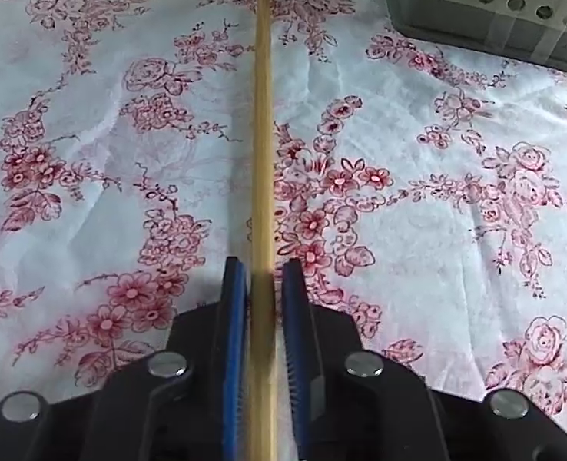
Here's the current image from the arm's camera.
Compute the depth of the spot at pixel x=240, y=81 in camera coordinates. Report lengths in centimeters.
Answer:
17.6 cm
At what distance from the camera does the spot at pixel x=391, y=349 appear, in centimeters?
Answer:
12.9 cm
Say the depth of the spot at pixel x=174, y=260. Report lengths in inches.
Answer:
5.3 in
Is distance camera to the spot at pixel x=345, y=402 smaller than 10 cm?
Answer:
yes
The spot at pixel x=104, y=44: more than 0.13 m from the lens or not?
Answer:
yes
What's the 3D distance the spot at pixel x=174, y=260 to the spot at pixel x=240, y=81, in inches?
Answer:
3.1 in
